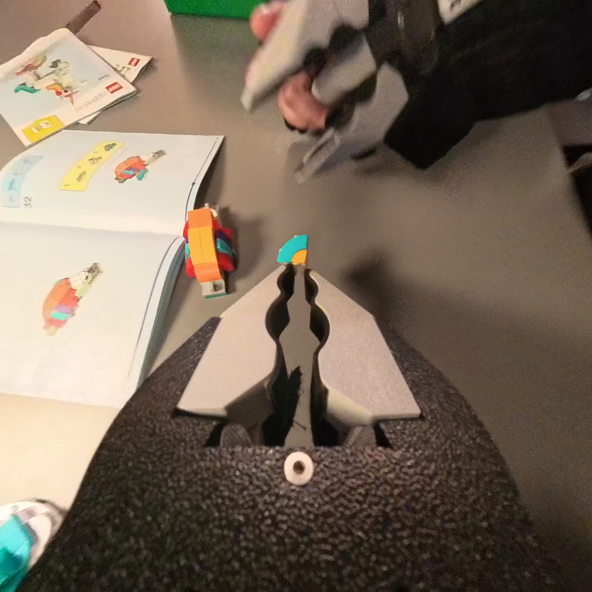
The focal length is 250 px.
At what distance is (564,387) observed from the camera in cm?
15.0

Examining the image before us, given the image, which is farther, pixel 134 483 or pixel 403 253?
pixel 403 253

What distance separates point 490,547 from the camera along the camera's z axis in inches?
1.59

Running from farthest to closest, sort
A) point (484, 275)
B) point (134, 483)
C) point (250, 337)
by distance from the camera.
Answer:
point (484, 275)
point (250, 337)
point (134, 483)

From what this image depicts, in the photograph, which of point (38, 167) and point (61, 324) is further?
point (38, 167)

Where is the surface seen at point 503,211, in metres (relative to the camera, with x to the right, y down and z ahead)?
(0.170, -0.069, 0.204)

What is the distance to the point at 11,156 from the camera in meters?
0.246

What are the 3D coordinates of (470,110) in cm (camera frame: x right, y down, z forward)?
(15.0, -16.0, 21.4)

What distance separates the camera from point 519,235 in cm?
19.4

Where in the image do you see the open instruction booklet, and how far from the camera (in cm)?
(96, 243), 19.0 cm

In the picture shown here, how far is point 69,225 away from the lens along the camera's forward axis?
20.7 centimetres

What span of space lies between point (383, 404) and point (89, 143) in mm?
334

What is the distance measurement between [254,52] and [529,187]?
0.344 metres

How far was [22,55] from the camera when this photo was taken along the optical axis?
0.314 metres

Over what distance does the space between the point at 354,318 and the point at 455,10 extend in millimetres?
215

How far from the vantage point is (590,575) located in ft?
0.385

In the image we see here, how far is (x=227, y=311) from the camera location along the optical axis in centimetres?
9.9

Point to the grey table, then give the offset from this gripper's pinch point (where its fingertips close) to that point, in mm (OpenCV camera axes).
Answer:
[416,256], offset (92, -15, 37)

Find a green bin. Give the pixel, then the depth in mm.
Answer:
[208, 8], 339 mm

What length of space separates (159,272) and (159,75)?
283mm
